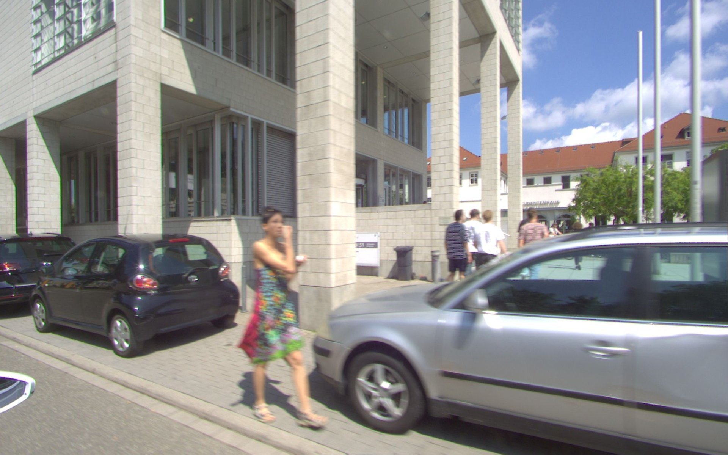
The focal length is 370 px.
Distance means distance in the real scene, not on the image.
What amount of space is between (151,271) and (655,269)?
5.01 meters

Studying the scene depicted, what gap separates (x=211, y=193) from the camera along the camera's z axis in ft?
37.8

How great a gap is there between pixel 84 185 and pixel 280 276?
54.5 feet

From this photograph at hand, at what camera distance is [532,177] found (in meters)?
64.9

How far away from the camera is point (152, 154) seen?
28.0ft

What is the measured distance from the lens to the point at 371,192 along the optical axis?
58.0 feet

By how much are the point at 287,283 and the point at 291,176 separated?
405 inches

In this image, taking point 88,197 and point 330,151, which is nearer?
point 330,151

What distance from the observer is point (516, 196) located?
63.6ft

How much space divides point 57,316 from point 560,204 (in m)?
45.8

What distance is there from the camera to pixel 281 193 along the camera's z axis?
12507mm

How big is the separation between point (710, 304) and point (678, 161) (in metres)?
55.6

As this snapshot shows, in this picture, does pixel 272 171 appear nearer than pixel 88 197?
Yes

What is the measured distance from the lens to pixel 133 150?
819 cm

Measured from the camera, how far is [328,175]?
17.7 feet

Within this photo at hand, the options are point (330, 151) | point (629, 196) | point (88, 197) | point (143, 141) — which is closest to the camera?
point (330, 151)

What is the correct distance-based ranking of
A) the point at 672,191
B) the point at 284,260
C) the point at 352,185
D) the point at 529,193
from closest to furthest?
1. the point at 284,260
2. the point at 352,185
3. the point at 672,191
4. the point at 529,193

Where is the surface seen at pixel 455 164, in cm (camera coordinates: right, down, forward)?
(249, -183, 1017)

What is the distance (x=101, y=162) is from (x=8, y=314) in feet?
30.3

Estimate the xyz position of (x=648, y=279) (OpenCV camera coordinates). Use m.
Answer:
(1.60, 0.25, 2.10)

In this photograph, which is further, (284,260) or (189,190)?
(189,190)

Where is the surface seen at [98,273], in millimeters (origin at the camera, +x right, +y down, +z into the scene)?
(-3454, 484, 4825)

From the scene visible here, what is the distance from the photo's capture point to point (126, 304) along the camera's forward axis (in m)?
4.41
